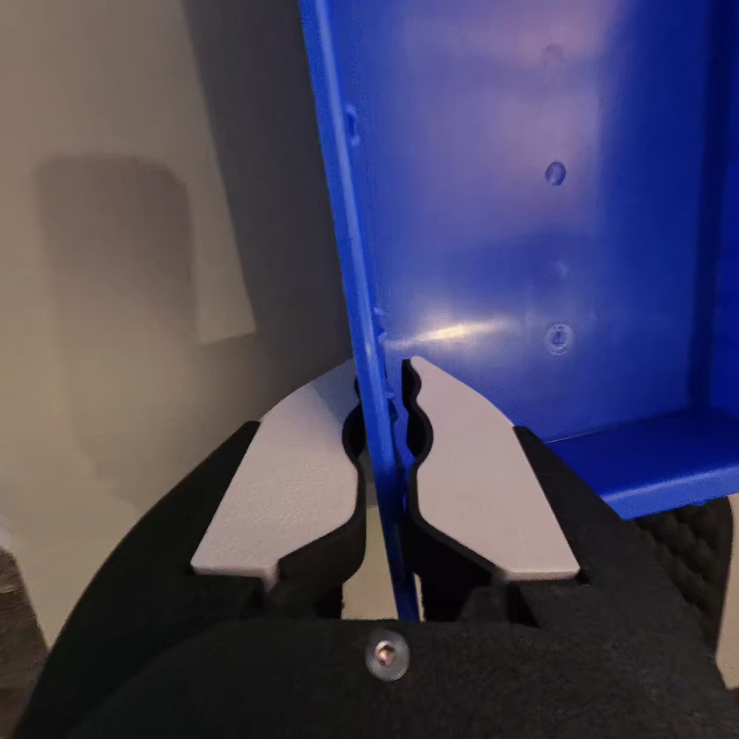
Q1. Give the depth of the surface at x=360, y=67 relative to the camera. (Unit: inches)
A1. Somewhere near 6in.

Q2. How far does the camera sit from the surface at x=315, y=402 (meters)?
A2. Maybe 0.10m.

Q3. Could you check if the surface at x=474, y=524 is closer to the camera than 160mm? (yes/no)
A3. Yes.

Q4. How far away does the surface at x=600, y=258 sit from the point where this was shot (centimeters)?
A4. Depth: 18cm.

